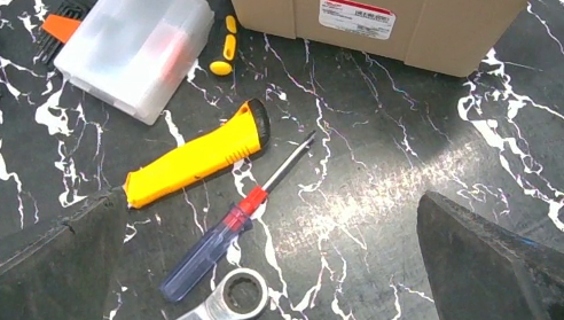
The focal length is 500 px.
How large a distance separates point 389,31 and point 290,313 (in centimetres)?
21.7

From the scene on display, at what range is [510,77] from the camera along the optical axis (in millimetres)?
404

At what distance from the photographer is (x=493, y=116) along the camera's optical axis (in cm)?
39.4

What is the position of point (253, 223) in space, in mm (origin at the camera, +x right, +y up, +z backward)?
(-21, -48, -379)

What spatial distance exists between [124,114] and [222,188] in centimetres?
10.8

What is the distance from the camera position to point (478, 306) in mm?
106

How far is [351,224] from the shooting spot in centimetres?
37.5

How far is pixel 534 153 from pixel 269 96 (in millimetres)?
213

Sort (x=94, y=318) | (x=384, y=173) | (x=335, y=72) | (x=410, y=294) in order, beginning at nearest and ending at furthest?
(x=94, y=318), (x=410, y=294), (x=384, y=173), (x=335, y=72)

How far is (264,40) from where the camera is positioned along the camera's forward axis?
0.43 metres

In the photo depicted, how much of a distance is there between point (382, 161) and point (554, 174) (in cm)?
13.0

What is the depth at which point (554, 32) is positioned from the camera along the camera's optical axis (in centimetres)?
41.4

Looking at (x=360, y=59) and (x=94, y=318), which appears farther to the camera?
(x=360, y=59)

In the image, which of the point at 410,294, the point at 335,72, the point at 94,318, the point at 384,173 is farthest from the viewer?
the point at 335,72

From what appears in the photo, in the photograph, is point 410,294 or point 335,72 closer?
point 410,294

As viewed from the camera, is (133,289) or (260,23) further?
(260,23)

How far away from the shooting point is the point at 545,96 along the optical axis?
15.63 inches

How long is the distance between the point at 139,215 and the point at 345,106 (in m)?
0.18

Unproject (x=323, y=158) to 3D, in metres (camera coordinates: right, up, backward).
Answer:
(0.033, 0.001, -0.392)

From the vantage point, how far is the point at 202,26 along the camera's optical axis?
39.9 cm

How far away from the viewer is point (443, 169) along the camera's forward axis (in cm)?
38.4

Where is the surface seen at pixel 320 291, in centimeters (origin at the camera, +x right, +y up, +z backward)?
(2.8, -9.5, -36.1)

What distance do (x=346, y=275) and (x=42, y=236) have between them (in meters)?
0.29
